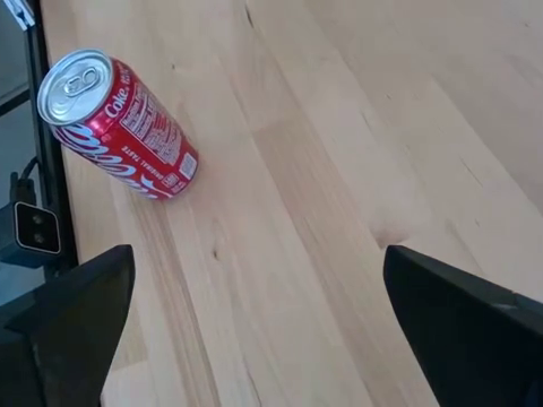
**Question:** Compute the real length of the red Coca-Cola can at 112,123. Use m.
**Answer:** 0.125

